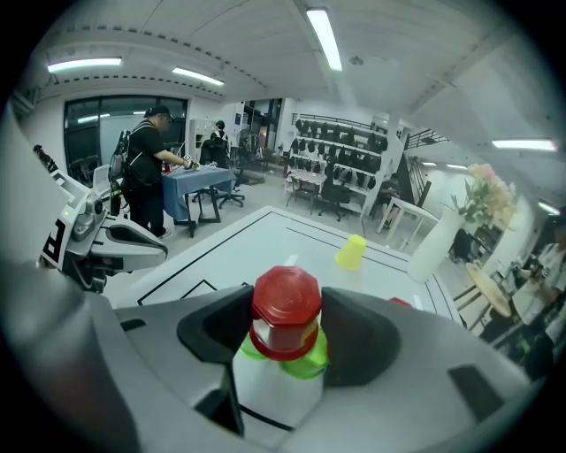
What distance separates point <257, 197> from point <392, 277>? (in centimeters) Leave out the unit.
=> 283.1
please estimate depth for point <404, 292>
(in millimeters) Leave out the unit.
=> 267
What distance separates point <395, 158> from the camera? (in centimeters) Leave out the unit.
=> 361.7
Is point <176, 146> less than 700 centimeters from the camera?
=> Yes.
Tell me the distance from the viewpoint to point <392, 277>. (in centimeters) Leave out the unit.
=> 31.4
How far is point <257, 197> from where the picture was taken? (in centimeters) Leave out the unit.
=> 287.4
